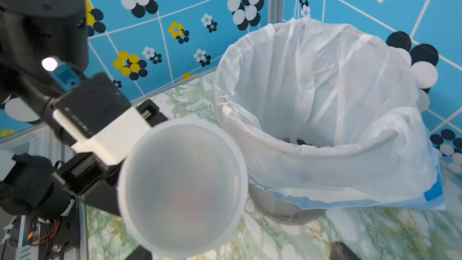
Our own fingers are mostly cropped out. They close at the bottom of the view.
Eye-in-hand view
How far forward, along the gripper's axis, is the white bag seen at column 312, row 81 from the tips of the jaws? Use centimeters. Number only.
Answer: 31.2
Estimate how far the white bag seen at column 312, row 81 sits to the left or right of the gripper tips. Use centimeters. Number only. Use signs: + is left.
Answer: -13.0
